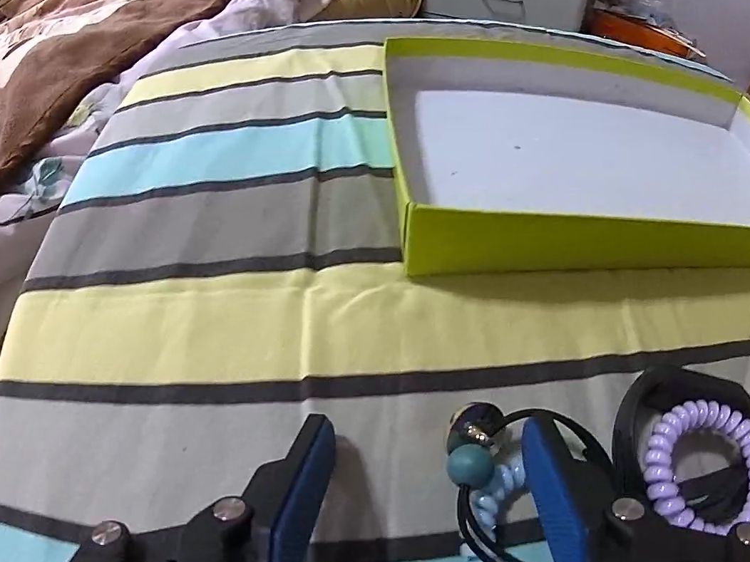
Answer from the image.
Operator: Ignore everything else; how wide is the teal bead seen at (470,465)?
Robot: Close to 1.3 cm.
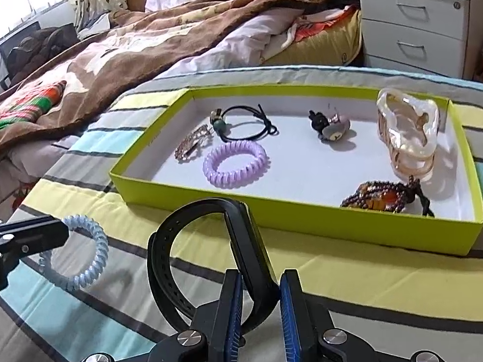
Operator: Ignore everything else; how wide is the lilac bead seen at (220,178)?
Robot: Close to 5.3 cm.
